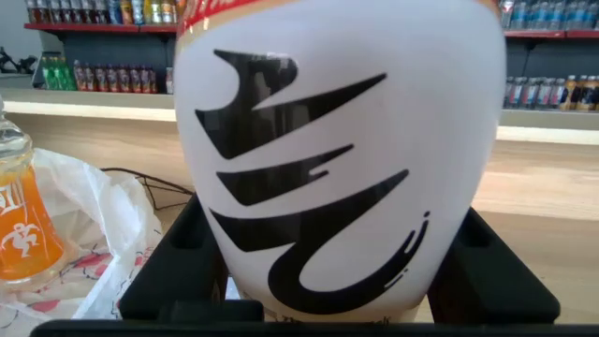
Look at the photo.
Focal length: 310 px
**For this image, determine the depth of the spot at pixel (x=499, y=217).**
That's 479 mm.

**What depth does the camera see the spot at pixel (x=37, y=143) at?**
Roughly 616 mm.

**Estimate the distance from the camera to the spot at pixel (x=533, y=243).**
Approximately 415 mm.

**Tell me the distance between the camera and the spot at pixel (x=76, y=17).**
1677 mm from the camera.

